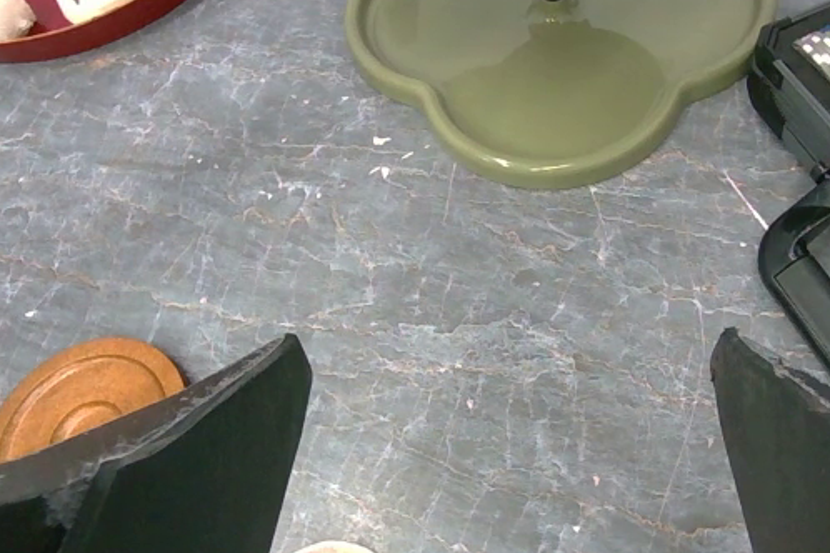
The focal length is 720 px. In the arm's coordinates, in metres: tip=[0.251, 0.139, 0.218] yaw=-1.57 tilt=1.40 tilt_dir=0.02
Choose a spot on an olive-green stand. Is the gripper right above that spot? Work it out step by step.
Olive-green stand: pixel (552, 59)
Going straight down, the gripper lands at: (557, 531)
Error right in the picture ≈ 0.005 m
Error up in the picture ≈ 0.286 m
Picture right, in the arm's axes = (cos(yaw), sin(yaw)) = (cos(-1.57), sin(-1.57)) = (0.001, -1.000)
Picture up, in the arm's axes = (-sin(yaw), cos(yaw)) = (1.000, 0.001)
Move = error right × picture right + error up × picture up = 0.005 × (0.001, -1.000) + 0.286 × (1.000, 0.001) = (0.286, -0.005) m
Target = tip + move = (0.251, 0.139) + (0.286, -0.005) = (0.537, 0.134) m
Distance to move = √(0.286² + (-0.005)²) = 0.286 m
Lined up (within 0.02 m)? 0.286 ≥ 0.02, so no
